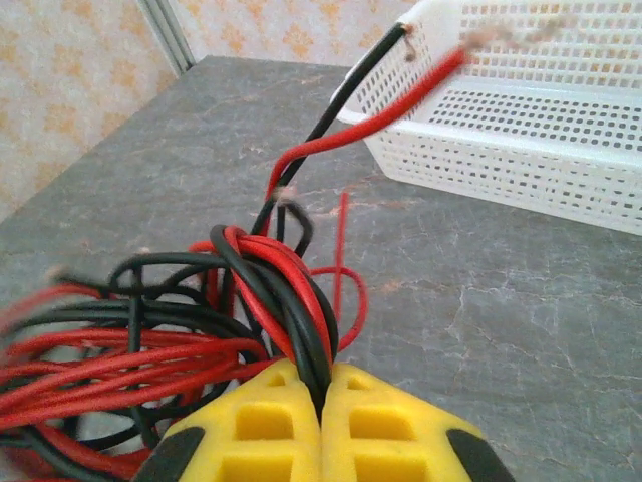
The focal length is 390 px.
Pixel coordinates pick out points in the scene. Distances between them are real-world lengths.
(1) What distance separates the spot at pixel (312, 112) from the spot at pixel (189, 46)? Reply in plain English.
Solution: Straight-line distance, the spot at pixel (312, 112) to the spot at pixel (189, 46): 38.8 cm.
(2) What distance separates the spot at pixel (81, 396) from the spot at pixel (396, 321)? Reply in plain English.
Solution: Straight-line distance, the spot at pixel (81, 396) to the spot at pixel (396, 321): 25.7 cm.
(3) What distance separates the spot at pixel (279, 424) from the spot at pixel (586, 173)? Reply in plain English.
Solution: Straight-line distance, the spot at pixel (279, 424) to the spot at pixel (586, 173): 28.7 cm.
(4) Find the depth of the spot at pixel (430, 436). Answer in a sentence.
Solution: Measured from the camera, the spot at pixel (430, 436) is 6.1 cm away.
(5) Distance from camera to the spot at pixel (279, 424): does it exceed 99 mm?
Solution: no
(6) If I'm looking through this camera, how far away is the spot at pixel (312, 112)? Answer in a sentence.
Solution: The camera sees the spot at pixel (312, 112) at a depth of 55.0 cm.
